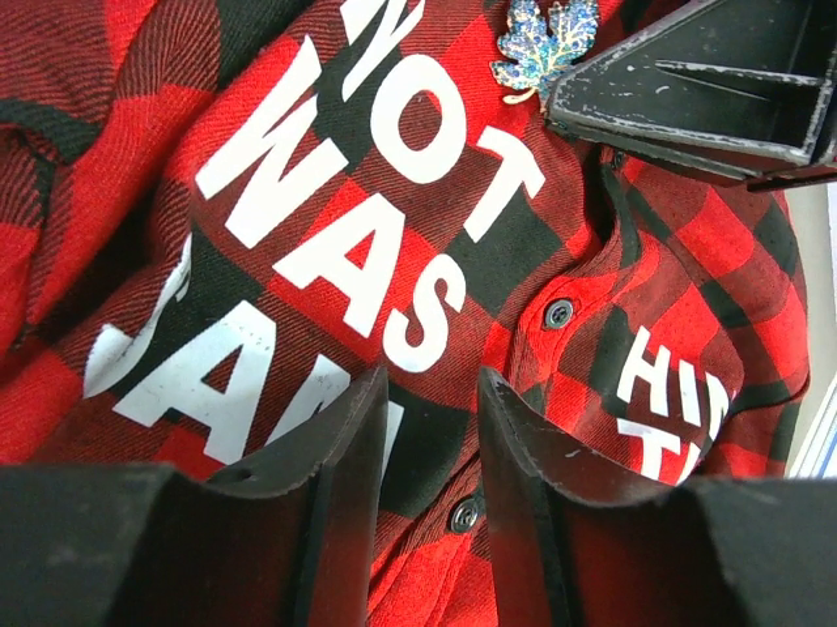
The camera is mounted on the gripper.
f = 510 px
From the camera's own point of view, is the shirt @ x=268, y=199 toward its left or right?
left

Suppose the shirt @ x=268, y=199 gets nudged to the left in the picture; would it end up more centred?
no

